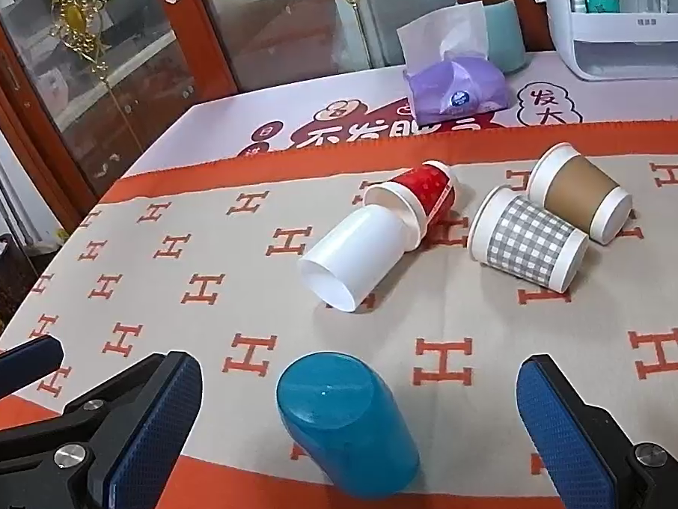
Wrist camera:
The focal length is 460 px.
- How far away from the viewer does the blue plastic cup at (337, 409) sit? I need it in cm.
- 23.4 cm
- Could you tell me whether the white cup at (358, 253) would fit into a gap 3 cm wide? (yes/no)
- no
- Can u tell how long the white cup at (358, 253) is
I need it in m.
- 0.106 m
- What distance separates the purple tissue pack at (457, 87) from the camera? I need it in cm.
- 60.8 cm
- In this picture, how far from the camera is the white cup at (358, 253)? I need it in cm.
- 40.2 cm
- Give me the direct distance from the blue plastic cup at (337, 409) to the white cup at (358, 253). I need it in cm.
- 18.5 cm
